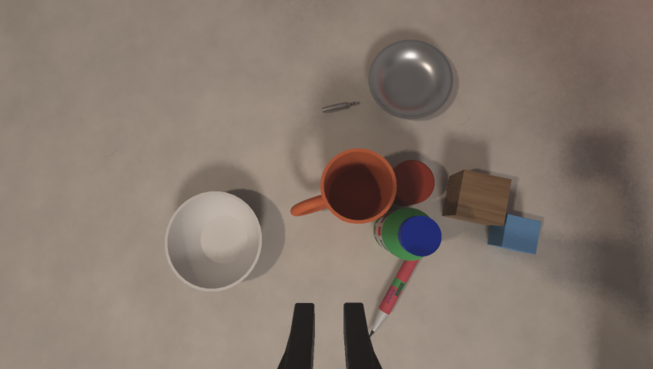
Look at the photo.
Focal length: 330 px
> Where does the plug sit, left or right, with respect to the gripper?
Right.
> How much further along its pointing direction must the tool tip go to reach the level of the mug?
25.2 cm.
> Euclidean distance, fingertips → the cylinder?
22.5 cm.
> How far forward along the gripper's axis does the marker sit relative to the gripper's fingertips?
20.0 cm.
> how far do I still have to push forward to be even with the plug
28.3 cm.
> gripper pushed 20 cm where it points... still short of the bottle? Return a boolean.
False
